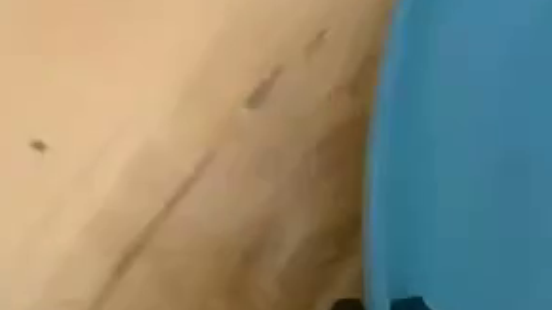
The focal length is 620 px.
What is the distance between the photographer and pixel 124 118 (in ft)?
0.372

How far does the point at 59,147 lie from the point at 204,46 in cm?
3.2

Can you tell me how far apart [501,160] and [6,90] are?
0.302 feet

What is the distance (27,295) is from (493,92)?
94 mm

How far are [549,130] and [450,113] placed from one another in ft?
0.073

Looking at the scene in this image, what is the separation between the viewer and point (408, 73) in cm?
11.6

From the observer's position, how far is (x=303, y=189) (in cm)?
11.6

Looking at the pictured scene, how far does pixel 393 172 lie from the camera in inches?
4.47

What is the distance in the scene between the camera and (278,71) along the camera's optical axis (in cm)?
11.9

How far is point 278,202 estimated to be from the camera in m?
0.115

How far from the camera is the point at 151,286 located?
10.8 cm

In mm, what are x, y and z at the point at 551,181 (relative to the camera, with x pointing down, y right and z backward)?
(5, 56, -121)

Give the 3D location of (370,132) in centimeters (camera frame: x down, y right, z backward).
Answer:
(-0.4, 1.7, -11.4)

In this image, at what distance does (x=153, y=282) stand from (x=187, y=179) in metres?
0.019

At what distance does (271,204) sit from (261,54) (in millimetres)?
29

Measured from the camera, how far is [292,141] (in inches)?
4.61

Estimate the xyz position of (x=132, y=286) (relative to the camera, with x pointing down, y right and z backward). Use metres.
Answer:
(0.023, -0.025, -0.108)

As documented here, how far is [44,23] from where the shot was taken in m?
0.115
